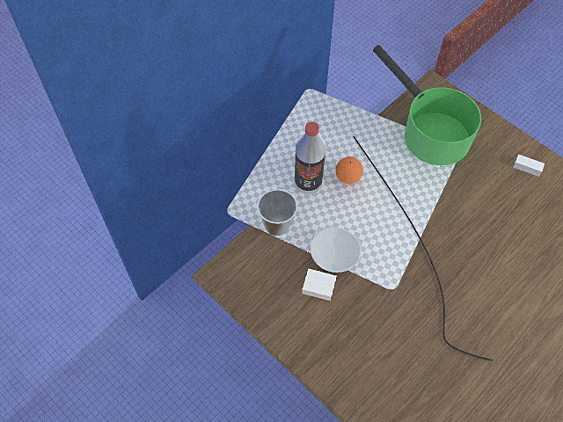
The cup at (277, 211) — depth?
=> 5.1 feet.
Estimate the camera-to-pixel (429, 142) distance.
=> 5.1 feet.
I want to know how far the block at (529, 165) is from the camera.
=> 5.3 feet.
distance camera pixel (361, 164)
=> 5.2 feet.
